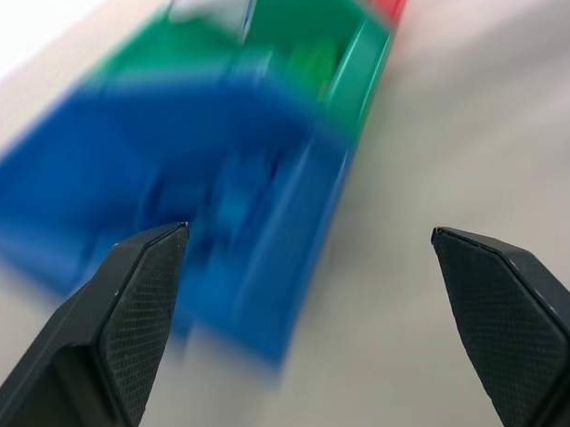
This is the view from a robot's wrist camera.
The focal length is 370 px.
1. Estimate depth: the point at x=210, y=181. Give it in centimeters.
Close to 23.4 centimeters.
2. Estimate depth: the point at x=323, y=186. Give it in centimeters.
Close to 18.0 centimeters.
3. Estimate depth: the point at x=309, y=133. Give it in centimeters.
Close to 18.3 centimeters.
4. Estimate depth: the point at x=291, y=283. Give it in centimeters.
Close to 15.2 centimeters.
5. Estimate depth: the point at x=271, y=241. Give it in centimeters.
Close to 15.2 centimeters.
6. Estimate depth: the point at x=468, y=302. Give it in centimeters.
Close to 8.4 centimeters.
